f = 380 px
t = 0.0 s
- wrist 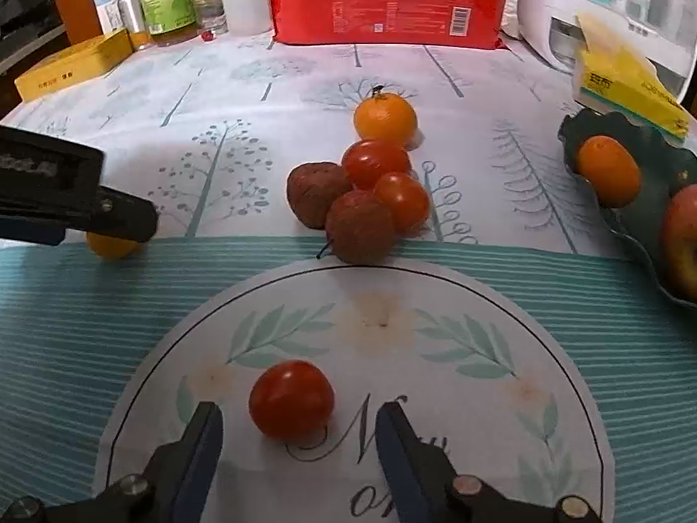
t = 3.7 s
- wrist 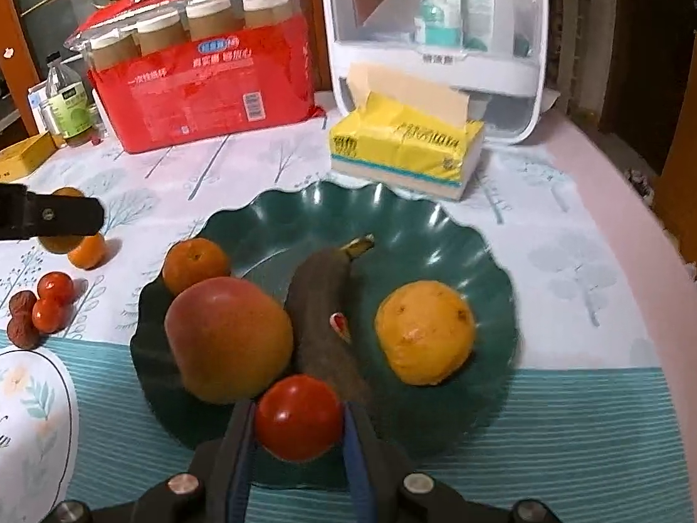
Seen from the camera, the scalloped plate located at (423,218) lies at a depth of 271 millimetres.
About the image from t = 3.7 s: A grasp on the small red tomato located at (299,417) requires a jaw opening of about 28 millimetres.
